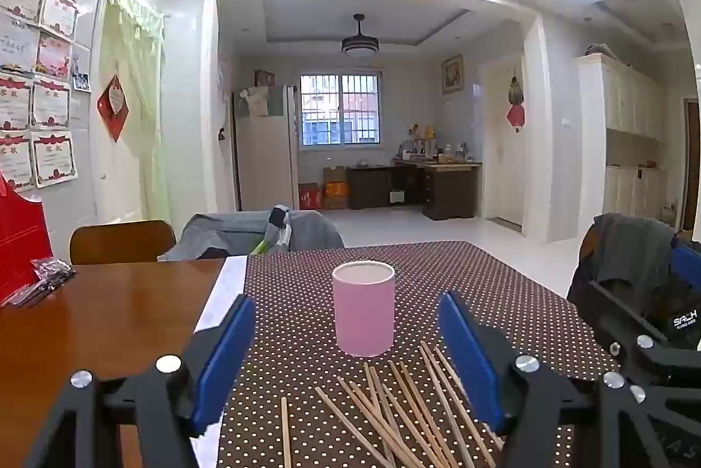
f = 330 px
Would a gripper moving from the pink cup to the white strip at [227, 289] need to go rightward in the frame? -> no
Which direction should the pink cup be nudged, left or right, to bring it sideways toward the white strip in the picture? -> left
